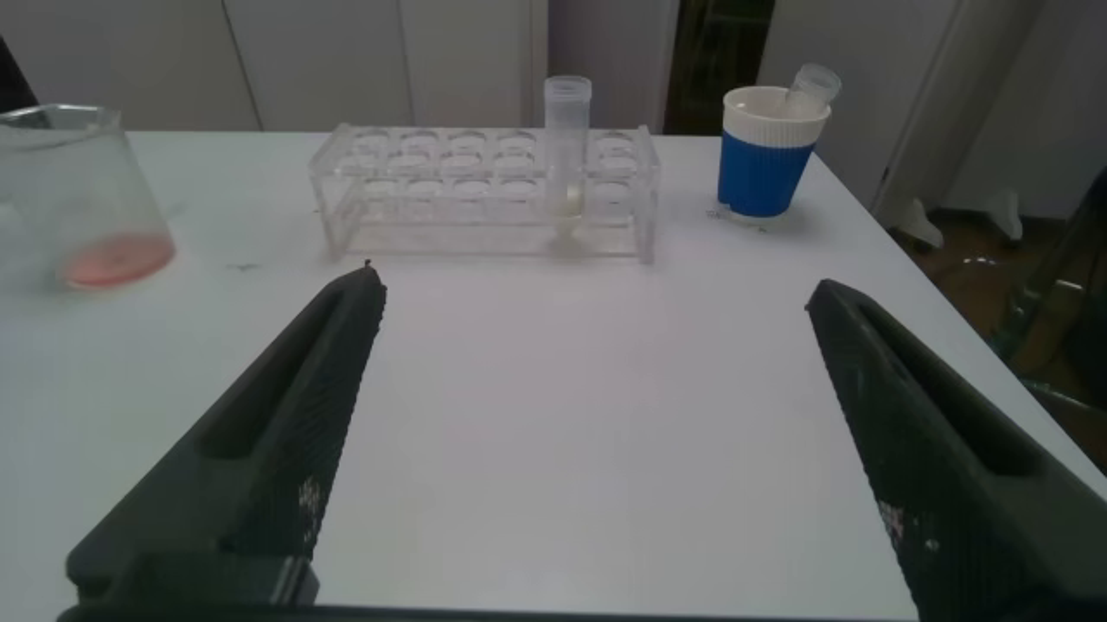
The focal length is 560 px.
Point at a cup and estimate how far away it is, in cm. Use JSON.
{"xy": [774, 123], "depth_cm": 39.7}
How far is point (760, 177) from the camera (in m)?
0.428
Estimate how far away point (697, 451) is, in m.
0.286
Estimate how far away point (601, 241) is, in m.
0.426
